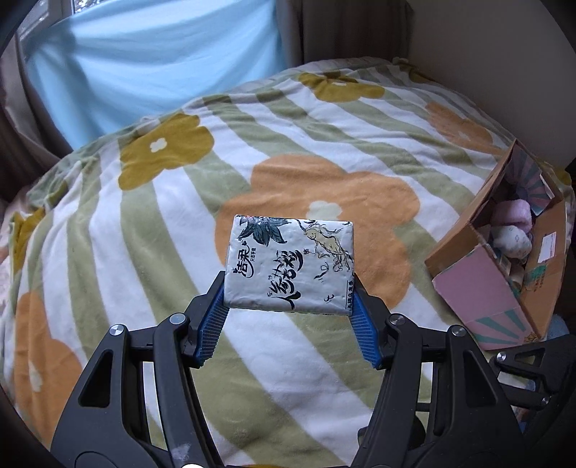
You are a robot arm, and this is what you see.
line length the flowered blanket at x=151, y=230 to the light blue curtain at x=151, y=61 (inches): 31
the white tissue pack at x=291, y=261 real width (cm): 6
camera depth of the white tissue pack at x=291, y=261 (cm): 10
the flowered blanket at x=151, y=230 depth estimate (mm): 277
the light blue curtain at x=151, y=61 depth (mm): 581
